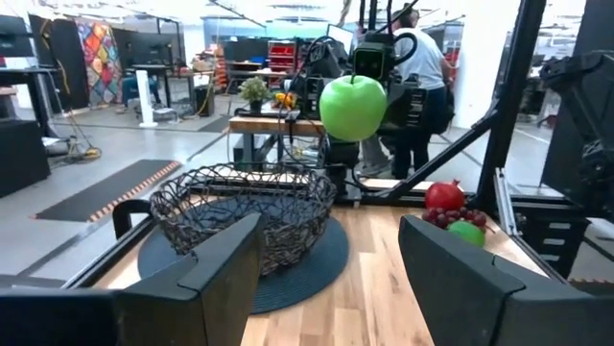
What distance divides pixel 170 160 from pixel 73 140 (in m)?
1.299

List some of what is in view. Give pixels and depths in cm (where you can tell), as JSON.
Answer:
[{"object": "basket", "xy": [244, 216]}, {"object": "apple", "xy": [354, 109], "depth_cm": 35.0}]

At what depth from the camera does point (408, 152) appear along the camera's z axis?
245.0 cm

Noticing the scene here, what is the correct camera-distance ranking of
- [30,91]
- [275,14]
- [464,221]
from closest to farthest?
[464,221] → [30,91] → [275,14]

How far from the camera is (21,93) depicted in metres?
3.593

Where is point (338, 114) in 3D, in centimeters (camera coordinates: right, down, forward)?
(3.4, -7.0, 36.1)

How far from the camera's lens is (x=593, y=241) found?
2.210 m

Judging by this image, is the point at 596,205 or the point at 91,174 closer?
the point at 596,205

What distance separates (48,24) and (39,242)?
10.232 feet

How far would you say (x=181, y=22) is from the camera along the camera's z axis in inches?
207.71

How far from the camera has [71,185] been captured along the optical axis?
287.0 cm

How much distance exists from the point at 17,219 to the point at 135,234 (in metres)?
2.516

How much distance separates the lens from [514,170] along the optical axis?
3434mm

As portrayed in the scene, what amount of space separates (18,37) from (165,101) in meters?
2.325

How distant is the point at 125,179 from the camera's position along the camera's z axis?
10.015ft

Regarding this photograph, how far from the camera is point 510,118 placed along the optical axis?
654mm

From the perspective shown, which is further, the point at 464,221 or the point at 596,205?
the point at 596,205

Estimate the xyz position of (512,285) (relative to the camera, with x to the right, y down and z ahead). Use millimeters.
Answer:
(40, 22, 60)
